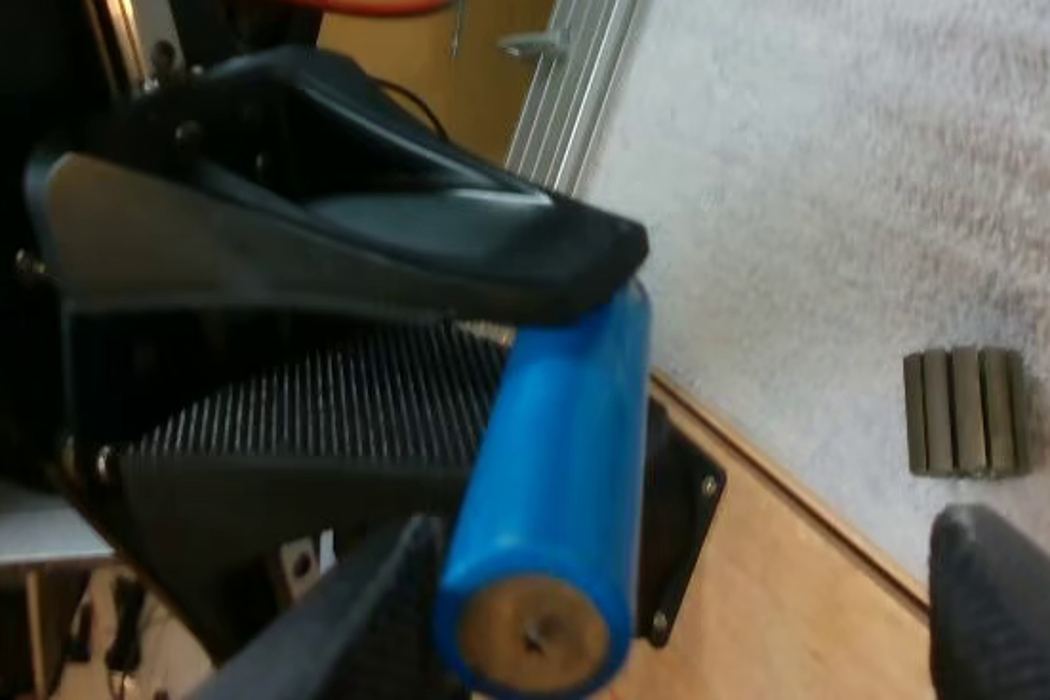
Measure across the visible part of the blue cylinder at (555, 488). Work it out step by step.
Physical size ~ 1.7 cm
Endpoints: (472, 483), (641, 495)
Size in pixels = sqrt((641 - 472)**2 + (495 - 483)**2) = 169 px
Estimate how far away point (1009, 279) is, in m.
0.422
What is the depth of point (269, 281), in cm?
15.2
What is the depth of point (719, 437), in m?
0.542
